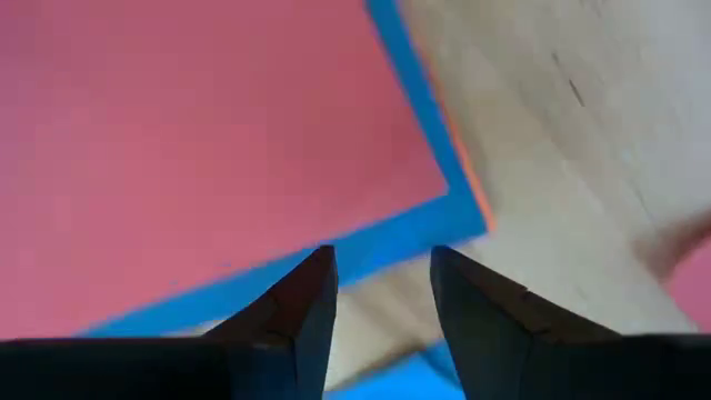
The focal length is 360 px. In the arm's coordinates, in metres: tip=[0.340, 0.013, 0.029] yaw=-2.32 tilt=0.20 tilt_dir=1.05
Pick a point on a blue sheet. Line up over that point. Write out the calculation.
Blue sheet: at (417, 227)
Going straight down, the gripper lands at: (401, 215)
Error right in the image: about 0.007 m
Error up in the image: about -0.004 m
Image right, in the arm's axes = (cos(yaw), sin(yaw)) = (cos(-2.32), sin(-2.32)) = (-0.681, -0.732)
Image up, in the arm's axes = (-sin(yaw), cos(yaw)) = (0.732, -0.681)
Move = error right * image right + error up * image up = 0.007 * (-0.681, -0.732) + (-0.004) * (0.732, -0.681) = (-0.008, -0.002) m
New position = tip + move = (0.340, 0.013) + (-0.008, -0.002) = (0.332, 0.011) m
Distance to move = sqrt((-0.008)^2 + (-0.002)^2) = 0.008 m
Lined up already (within 0.02 m)? 0.008 < 0.02, so yes
